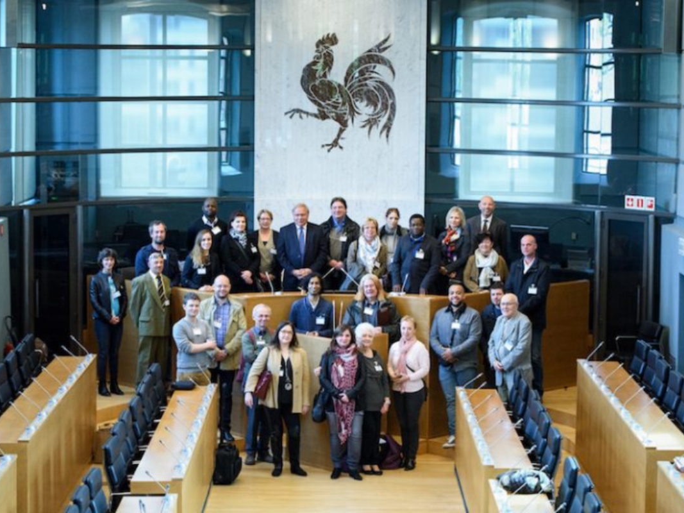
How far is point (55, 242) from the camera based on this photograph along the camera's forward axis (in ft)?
54.0

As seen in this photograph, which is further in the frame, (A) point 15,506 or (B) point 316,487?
(B) point 316,487

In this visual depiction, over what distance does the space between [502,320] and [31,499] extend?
4730mm

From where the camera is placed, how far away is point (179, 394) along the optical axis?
12.9 meters

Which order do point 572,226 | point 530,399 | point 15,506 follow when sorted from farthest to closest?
point 572,226, point 530,399, point 15,506

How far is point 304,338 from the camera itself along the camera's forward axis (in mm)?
13521

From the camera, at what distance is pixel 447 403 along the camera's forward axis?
14188mm

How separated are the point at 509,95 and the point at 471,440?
6708mm

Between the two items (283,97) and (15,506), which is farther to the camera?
(283,97)

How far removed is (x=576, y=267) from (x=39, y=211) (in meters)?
6.00

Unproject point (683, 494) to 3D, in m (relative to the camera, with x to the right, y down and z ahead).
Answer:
(2.19, 1.52, 9.64)

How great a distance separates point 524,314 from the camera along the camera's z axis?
14.2m

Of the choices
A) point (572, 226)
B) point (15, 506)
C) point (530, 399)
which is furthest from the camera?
point (572, 226)

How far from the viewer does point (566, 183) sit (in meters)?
17.2

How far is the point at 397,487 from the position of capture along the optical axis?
13051mm

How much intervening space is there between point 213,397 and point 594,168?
20.0 ft

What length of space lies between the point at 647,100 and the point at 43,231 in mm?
6803

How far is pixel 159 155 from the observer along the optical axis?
17.5 meters

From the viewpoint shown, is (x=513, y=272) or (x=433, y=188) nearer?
(x=513, y=272)

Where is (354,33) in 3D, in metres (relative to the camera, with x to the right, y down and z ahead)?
(0.15, -2.60, 17.56)

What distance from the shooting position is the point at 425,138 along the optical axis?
17.7 meters

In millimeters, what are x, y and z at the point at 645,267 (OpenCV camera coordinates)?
(3323, 123, 16495)

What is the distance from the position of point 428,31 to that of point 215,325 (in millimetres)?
5451
